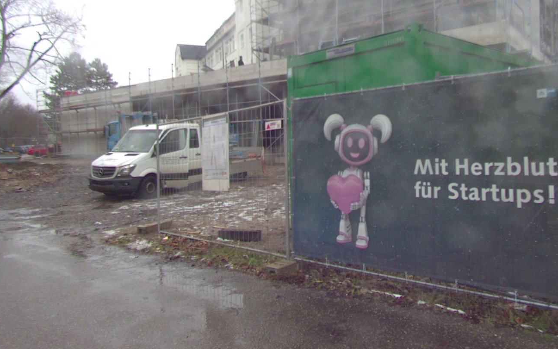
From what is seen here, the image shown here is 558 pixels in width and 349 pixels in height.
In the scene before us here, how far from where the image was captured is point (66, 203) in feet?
42.0

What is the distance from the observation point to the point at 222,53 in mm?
69662

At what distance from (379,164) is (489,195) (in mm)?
1091

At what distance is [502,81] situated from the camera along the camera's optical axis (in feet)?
20.7

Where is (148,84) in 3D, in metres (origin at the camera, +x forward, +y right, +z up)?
(32.45, -9.69, 6.51)

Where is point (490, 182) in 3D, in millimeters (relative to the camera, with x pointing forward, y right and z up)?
(3430, 1739, -67)

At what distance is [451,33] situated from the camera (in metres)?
5.41

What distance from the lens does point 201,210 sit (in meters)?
10.5

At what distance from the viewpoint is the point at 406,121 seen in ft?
13.0

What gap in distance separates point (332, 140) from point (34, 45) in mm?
21427

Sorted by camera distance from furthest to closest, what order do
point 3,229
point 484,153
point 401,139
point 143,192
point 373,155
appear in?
1. point 143,192
2. point 3,229
3. point 373,155
4. point 401,139
5. point 484,153

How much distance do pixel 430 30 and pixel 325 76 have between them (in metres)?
1.69

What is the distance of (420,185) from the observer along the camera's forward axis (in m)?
3.86

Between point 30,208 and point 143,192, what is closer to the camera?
point 30,208

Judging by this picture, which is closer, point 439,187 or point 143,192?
point 439,187

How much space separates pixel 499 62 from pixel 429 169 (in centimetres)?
355

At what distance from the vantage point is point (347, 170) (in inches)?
176

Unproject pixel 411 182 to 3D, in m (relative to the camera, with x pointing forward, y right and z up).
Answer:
(3.95, 1.24, -0.07)

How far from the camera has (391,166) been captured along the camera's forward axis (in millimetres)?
4068

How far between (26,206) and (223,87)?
17.9 metres

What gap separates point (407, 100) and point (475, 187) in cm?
101

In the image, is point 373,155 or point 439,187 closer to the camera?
point 439,187

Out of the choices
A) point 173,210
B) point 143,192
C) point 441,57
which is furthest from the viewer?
point 143,192
